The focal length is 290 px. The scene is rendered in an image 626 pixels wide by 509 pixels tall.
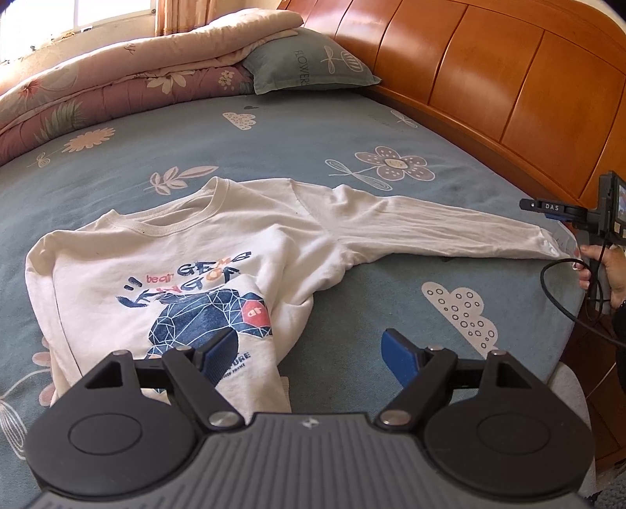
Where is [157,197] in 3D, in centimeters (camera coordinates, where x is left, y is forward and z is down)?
(22.6, 38.2, -9.8)

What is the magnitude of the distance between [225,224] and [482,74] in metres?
0.771

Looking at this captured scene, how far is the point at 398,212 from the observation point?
1.361ft

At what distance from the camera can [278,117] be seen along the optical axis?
64.8cm

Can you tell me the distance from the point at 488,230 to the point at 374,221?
20.7 cm

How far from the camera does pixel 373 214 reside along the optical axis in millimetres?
399

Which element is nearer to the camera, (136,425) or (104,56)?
(136,425)

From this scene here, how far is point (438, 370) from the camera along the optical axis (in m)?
0.081

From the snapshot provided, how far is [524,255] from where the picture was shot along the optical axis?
15.02 inches

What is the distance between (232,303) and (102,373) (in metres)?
0.138

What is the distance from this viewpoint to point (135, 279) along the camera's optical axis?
27.1cm

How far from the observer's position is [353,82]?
0.830 m

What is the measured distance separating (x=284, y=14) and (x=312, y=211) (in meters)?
0.833

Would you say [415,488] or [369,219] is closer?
[415,488]

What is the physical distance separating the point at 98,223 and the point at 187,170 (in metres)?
0.176

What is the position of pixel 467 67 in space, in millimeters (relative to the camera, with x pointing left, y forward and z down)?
(-442, 590, -551)

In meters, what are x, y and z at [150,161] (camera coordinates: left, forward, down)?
(0.292, 0.453, -0.188)

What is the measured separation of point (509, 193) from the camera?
21.55 inches

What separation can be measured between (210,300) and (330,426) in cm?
17.3

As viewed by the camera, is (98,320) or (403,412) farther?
(98,320)

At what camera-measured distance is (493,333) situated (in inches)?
11.31

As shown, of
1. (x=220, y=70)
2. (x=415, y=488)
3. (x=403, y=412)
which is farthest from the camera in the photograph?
(x=220, y=70)

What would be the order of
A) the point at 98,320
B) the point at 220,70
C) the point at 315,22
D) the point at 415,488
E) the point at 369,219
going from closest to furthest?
the point at 415,488 < the point at 98,320 < the point at 369,219 < the point at 220,70 < the point at 315,22
